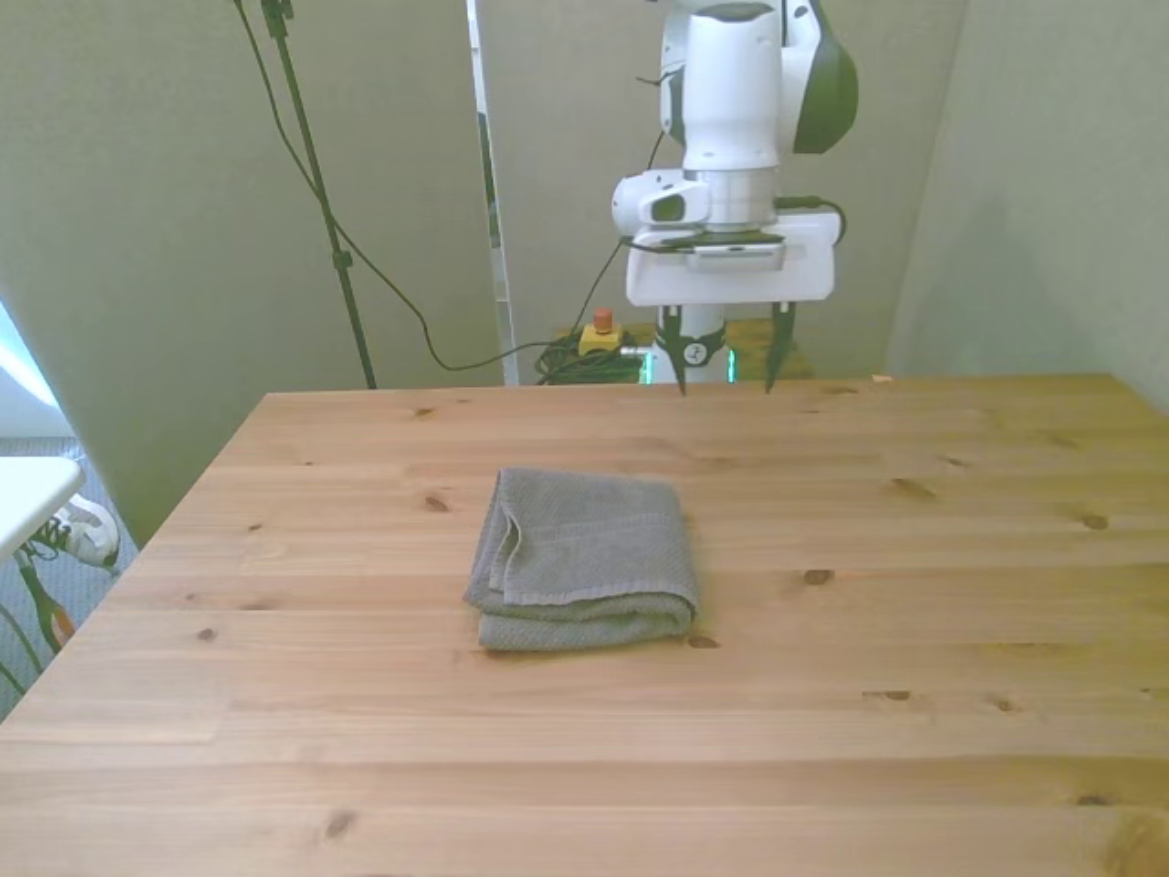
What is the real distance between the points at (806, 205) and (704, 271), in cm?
11.0
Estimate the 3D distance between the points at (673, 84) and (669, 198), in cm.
11.4
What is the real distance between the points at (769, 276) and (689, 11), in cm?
36.6
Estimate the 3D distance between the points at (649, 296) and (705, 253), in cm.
6.7
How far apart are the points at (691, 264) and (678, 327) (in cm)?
6.6
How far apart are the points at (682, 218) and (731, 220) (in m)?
0.044
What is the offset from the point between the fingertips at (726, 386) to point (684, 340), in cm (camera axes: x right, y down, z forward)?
-4.8, -4.4, -2.8
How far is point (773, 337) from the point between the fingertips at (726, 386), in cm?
7.2
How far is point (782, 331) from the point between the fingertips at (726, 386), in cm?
8.2
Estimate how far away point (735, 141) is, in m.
0.621
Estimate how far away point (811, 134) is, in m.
0.693
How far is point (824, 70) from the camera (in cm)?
66.9
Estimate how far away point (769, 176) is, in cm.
63.9
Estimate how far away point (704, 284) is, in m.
0.697
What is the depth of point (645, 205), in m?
0.665
